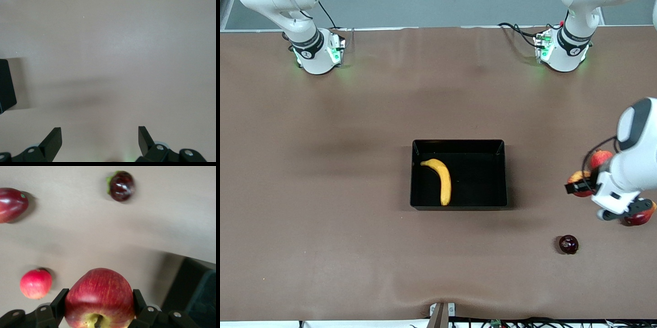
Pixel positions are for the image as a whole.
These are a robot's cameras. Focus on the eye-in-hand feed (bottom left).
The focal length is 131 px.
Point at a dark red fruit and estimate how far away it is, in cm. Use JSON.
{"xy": [12, 204], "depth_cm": 28.8}
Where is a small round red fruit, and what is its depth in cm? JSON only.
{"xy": [36, 283], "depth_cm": 33.5}
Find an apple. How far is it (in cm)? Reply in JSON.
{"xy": [99, 297], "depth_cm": 10.8}
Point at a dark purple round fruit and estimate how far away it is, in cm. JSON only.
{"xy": [121, 185], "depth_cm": 26.8}
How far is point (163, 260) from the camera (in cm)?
36.6
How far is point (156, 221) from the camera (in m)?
0.336
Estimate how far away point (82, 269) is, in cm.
38.3
